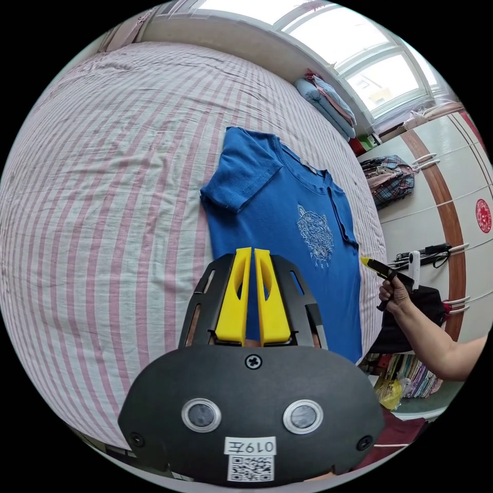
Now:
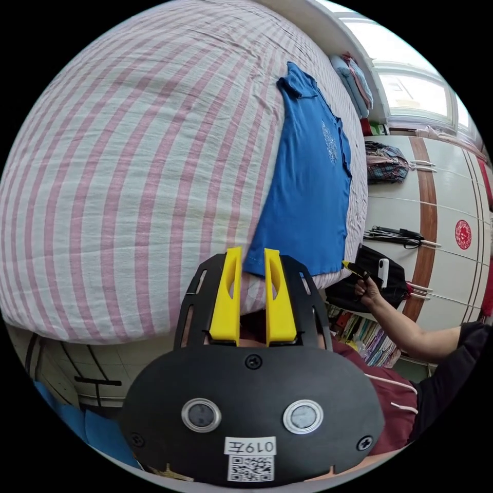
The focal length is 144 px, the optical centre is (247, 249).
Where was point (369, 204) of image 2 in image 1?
[385, 231]
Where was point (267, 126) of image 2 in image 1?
hidden
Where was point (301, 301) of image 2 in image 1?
on the gripper
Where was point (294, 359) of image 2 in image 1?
on the gripper
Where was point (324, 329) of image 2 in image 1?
on the gripper
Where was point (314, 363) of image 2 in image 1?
on the gripper
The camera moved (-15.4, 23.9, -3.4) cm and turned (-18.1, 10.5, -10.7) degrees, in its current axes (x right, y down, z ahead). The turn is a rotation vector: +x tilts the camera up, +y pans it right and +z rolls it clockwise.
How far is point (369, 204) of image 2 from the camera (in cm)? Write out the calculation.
Same point in image 1: (385, 231)
Lens distortion: too large to triangulate
Estimated depth ≈ 135.0 cm
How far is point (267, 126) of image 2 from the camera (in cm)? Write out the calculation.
Same point in image 1: hidden, so can't triangulate
Estimated depth ≈ 19.7 cm
